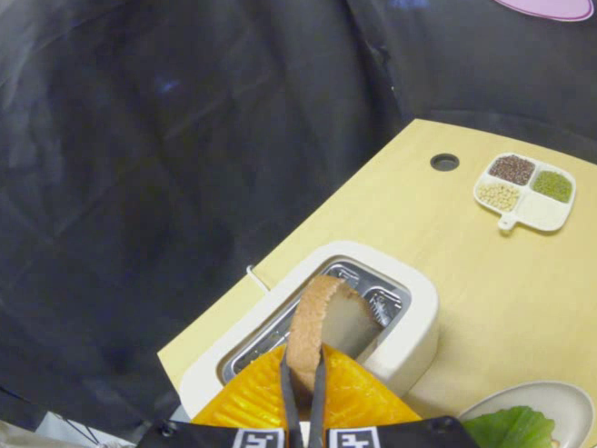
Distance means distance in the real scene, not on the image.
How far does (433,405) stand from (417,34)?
75.2cm

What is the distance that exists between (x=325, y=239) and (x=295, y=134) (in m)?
0.349

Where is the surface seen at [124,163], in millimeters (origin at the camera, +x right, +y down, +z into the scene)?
(-345, -141, 510)

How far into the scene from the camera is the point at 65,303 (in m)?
0.542

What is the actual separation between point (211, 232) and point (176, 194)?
0.443ft

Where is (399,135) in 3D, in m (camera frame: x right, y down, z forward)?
(0.220, -0.224, 0.604)

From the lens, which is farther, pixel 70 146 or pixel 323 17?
pixel 323 17

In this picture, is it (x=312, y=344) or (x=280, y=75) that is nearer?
(x=312, y=344)

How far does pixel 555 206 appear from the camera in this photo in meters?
0.304

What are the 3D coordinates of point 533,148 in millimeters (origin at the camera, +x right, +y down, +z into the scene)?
(442, -170, 415)

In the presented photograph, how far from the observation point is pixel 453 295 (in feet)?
1.019

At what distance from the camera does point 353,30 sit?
55.0cm

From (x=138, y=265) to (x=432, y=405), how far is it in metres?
0.644

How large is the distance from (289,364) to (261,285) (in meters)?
0.333

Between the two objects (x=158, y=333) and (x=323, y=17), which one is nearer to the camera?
(x=323, y=17)

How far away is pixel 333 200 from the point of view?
52.4cm

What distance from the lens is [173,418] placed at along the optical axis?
89.7 centimetres

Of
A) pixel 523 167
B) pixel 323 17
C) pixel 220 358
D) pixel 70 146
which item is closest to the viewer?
pixel 220 358

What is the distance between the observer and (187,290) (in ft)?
2.319

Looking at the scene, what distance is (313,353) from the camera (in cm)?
11.7

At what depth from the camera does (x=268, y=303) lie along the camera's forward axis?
0.694 ft

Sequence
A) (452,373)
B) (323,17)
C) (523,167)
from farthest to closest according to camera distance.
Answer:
(323,17) → (523,167) → (452,373)

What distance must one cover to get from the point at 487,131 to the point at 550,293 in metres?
0.501
